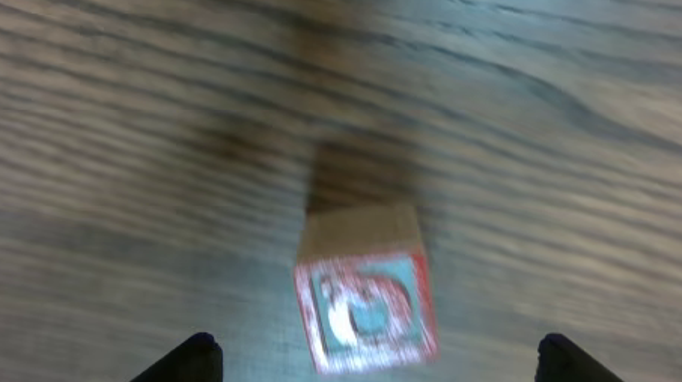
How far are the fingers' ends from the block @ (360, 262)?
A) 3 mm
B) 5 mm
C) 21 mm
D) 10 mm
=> C
